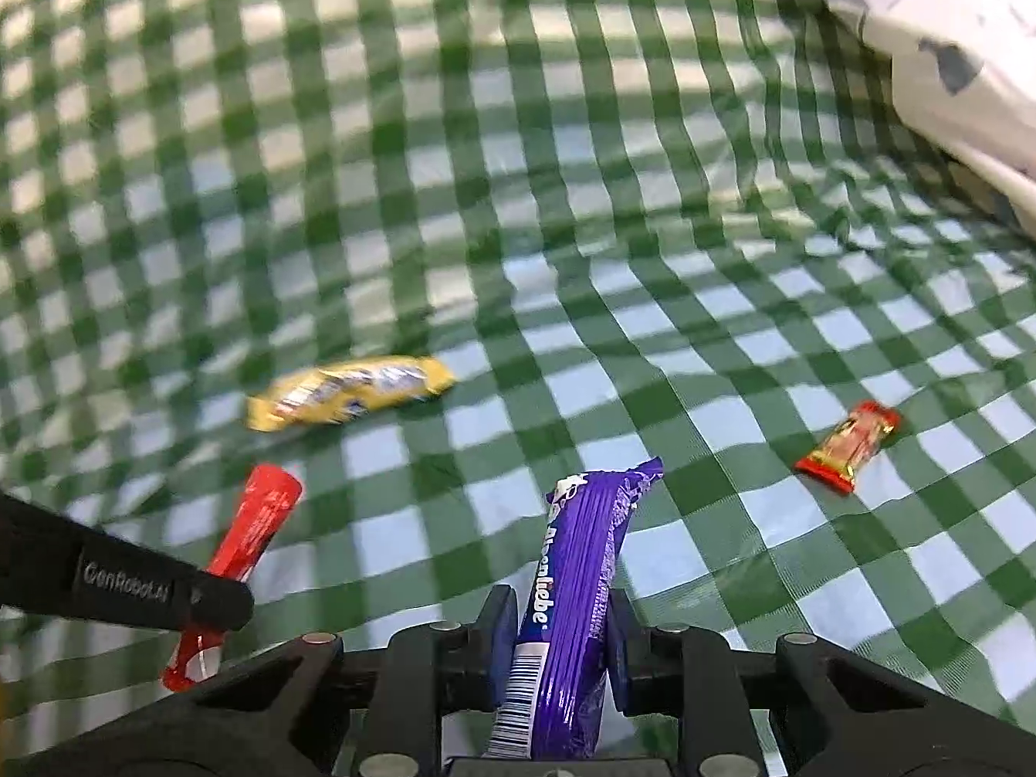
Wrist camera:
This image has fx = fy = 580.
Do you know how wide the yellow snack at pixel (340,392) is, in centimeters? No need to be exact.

3 cm

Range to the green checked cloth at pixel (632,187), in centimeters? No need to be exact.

42 cm

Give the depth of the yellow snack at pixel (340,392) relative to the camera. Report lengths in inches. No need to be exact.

12 in

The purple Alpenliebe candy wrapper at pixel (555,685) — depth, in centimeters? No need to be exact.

11 cm

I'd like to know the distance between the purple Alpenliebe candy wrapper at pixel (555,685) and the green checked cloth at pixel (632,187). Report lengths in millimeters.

412 mm

